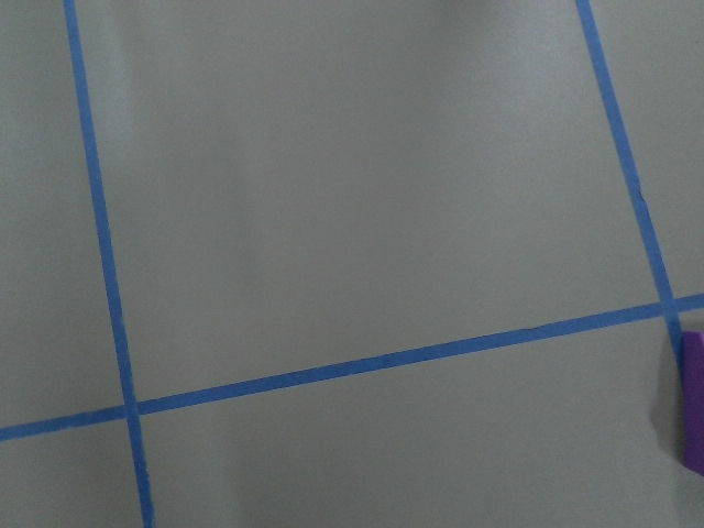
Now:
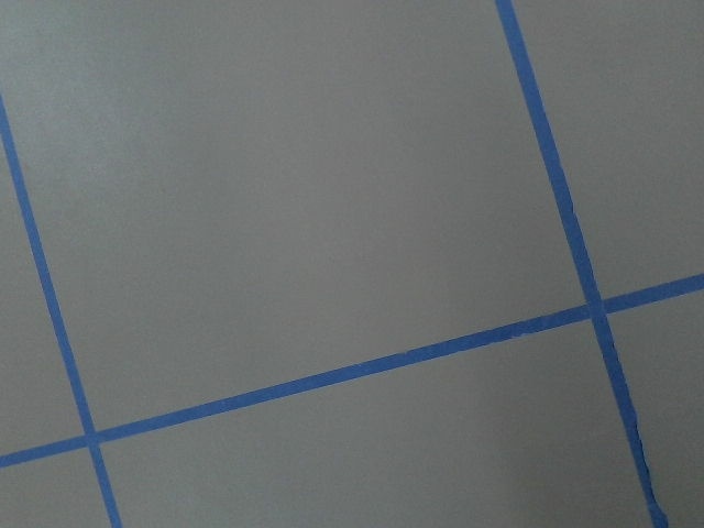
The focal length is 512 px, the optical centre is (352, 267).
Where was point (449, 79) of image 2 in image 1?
[41, 192]
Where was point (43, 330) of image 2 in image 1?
out of view
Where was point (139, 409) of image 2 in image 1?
out of view
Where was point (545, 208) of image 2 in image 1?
[102, 314]
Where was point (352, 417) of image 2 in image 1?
out of view
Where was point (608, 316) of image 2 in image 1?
[141, 417]
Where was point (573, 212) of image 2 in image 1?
[124, 321]
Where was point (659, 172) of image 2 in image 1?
[195, 294]
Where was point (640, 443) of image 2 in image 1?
out of view
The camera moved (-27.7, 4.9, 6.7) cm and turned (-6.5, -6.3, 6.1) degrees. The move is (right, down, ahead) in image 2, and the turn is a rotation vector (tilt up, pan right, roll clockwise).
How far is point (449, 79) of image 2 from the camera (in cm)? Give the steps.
In image 1: (41, 192)
Lens distortion: small
Without the rotation = (41, 192) rotated by (6.5, 6.3, -6.1) degrees = (100, 167)
Shift in x = 100 - 449 = -349 px
Pixels from centre = 100 - 352 = -252 px
Depth = (focal length * move right - pixels from centre * move ahead) / shift = (512 * (-27.7) - (-252) * 6.7) / (-349) = (-14182.4 - (-1688.4)) / (-349) = -12494 / (-349) = 35.8 cm
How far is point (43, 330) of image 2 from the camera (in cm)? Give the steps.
In image 1: out of view, so can't triangulate
Depth by eye ≈ 42.5 cm
